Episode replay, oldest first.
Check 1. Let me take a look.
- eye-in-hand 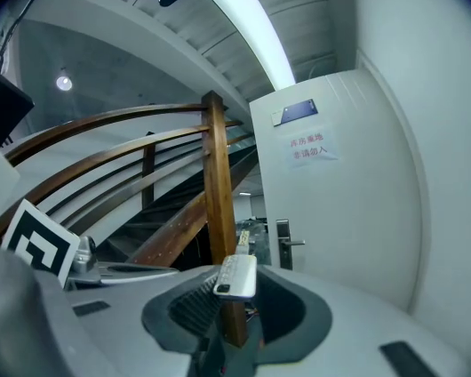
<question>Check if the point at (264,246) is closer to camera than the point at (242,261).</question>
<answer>Nope</answer>
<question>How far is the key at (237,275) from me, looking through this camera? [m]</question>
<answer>About 0.090 m from the camera.</answer>
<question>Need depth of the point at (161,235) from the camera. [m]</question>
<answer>0.664 m, roughly.</answer>
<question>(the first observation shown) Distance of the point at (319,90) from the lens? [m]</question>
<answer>Estimated at 0.645 m.</answer>
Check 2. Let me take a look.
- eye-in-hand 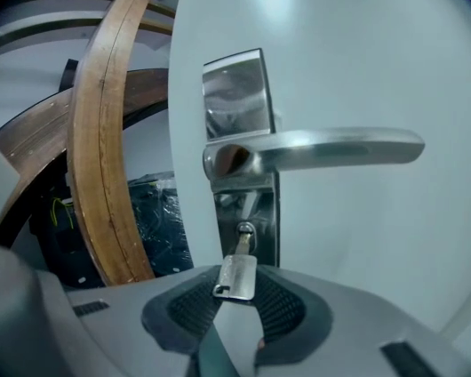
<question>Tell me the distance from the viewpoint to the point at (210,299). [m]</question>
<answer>0.082 m from the camera.</answer>
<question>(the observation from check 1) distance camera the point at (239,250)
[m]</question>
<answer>I'd estimate 0.114 m.</answer>
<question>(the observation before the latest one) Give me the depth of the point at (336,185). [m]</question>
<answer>0.581 m.</answer>
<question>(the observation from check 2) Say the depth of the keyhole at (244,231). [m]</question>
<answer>About 0.133 m.</answer>
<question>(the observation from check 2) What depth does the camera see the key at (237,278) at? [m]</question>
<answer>Close to 0.090 m.</answer>
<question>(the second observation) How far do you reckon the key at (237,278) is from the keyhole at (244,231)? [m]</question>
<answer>approx 0.051 m</answer>
